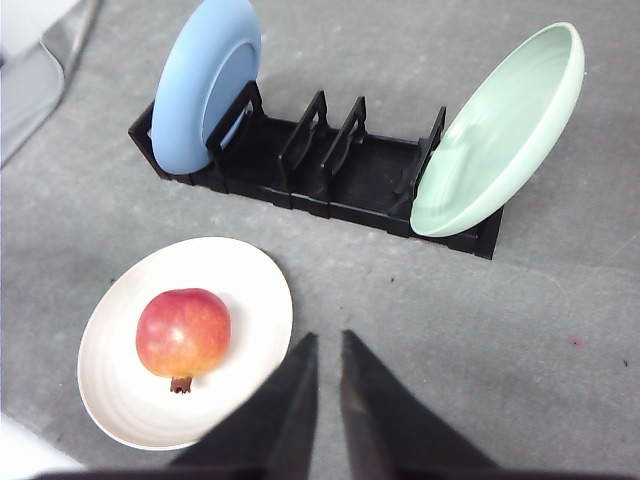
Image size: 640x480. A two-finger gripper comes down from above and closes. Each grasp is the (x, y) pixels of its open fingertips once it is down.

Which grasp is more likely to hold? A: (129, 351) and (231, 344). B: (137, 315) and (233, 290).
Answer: A

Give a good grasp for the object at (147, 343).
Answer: [[155, 383], [211, 286]]

